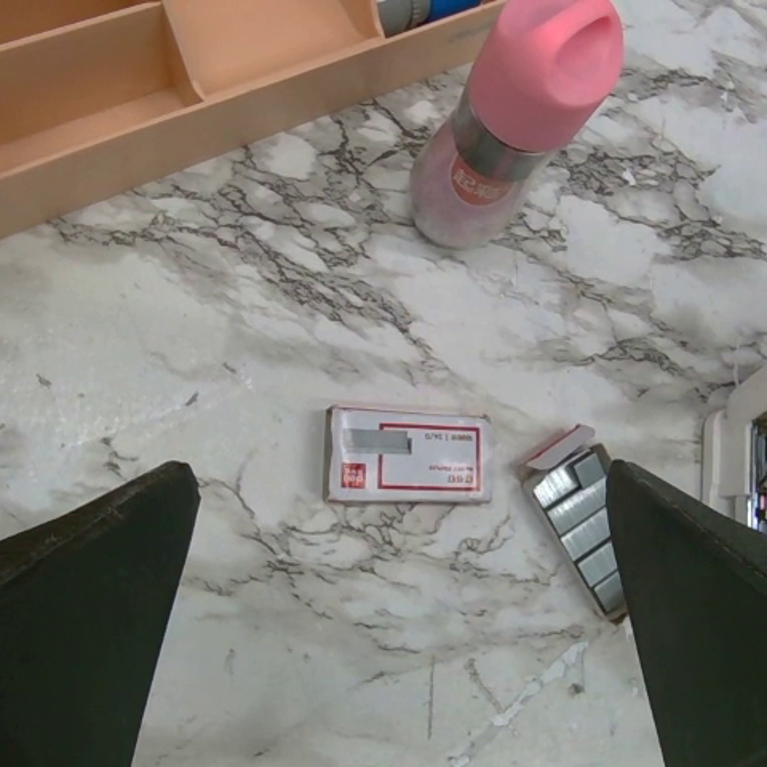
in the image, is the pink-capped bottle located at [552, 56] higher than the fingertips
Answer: Yes.
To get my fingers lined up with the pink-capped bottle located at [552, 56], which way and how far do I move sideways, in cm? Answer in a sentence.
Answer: In the left-right direction, the pink-capped bottle located at [552, 56] is displaced from the claw by 4.2 cm right.
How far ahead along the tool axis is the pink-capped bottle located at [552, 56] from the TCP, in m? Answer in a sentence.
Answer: The pink-capped bottle located at [552, 56] lies ahead of the gripper tips, along the gripper axis, by 0.118 m.
